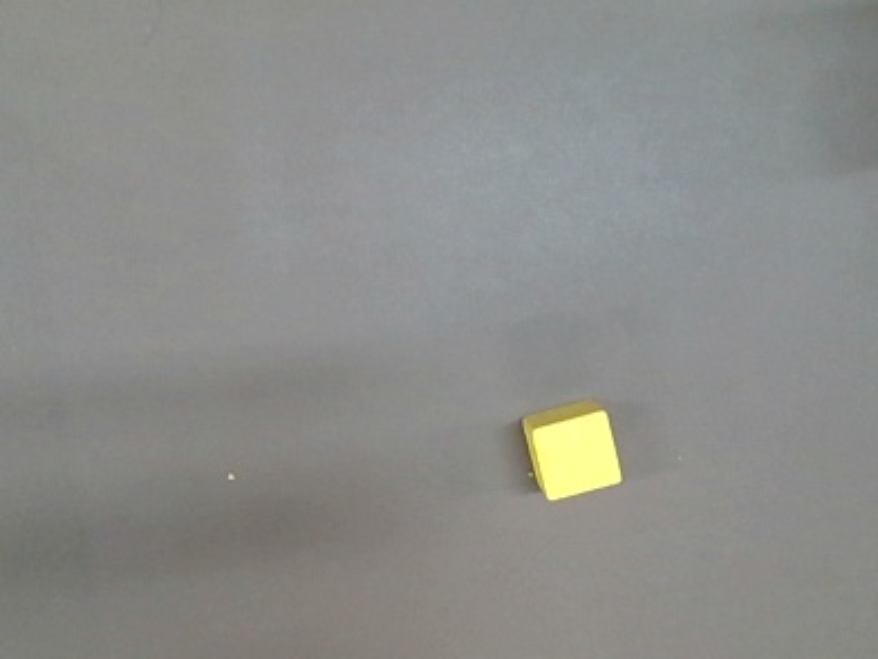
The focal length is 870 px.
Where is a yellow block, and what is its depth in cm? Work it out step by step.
Position in the image: (570, 440)
Opposite edges: (562, 406), (583, 491)
Size in the image = √((583 − 562)² + (491 − 406)²) = 88 px
True size ≈ 5.7 cm
Depth = focal length × true size / size in the image = 870 × 5.7 / 88 = 56.4 cm
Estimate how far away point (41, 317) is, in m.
0.59
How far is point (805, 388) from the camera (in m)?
0.59
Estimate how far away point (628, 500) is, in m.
0.60
